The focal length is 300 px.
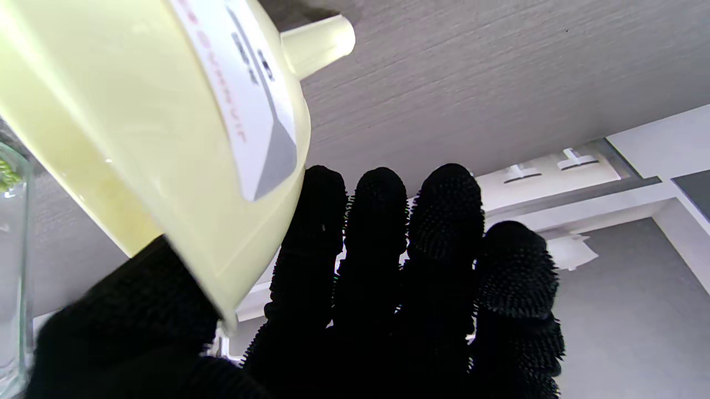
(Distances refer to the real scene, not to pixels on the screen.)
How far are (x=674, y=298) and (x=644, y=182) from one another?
0.13 m

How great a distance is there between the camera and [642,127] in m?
0.37

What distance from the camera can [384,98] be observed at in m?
0.19

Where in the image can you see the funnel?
(166, 138)

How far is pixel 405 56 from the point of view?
6.35 inches

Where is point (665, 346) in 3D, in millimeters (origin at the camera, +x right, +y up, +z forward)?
(309, -130, 287)

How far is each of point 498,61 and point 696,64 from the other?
8.09 inches

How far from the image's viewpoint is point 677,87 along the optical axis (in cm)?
27.6

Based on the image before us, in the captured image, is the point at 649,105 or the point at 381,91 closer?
the point at 381,91

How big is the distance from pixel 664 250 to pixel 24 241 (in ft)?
1.71

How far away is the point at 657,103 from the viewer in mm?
302

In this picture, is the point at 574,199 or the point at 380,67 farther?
the point at 574,199

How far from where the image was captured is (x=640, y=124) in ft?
1.15

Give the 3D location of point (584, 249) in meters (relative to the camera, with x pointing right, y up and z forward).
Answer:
(0.265, -0.042, 0.335)

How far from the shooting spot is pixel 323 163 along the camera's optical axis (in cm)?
26.0

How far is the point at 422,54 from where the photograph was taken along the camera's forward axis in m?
0.16

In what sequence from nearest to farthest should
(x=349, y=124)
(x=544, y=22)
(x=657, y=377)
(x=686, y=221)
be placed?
(x=544, y=22) → (x=349, y=124) → (x=657, y=377) → (x=686, y=221)

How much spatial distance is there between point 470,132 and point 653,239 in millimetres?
252
